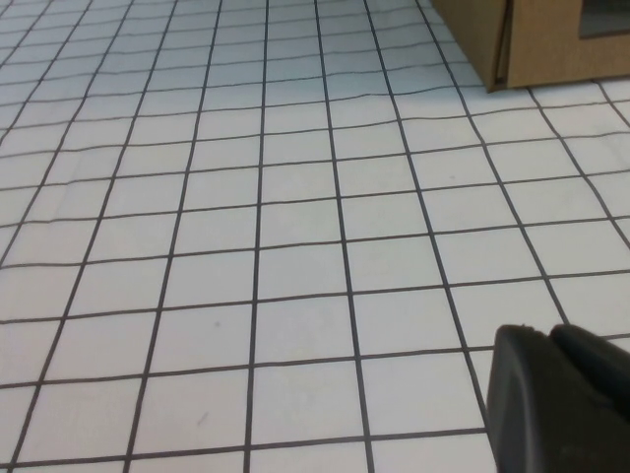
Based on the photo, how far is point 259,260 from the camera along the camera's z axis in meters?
0.299

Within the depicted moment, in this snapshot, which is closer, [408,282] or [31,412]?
[31,412]

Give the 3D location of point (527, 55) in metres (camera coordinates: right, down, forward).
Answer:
(0.131, -0.117, 0.378)

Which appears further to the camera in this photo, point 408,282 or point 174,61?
point 174,61

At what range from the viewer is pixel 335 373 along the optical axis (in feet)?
0.810

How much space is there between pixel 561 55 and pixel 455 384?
0.805ft

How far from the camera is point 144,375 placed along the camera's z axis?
0.831 feet

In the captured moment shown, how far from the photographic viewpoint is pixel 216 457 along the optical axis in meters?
0.224

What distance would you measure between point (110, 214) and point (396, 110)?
190 millimetres

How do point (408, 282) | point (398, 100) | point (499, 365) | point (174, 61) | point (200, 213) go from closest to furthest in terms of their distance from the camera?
point (499, 365)
point (408, 282)
point (200, 213)
point (398, 100)
point (174, 61)

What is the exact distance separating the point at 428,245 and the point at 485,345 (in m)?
0.064

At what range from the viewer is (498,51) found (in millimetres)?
381

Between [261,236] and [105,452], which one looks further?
[261,236]

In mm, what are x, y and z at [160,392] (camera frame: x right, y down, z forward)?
(-64, 61, 246)

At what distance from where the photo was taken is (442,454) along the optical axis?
0.219 meters

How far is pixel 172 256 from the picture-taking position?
30.6 cm

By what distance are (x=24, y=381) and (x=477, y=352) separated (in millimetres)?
192

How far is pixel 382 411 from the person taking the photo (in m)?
0.233

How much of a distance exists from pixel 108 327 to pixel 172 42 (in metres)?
0.304

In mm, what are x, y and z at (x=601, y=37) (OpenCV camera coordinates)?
(178, -128, 378)

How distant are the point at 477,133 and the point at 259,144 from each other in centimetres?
13.5

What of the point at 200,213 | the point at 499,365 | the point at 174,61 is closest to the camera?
the point at 499,365

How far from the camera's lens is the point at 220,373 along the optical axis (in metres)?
0.251
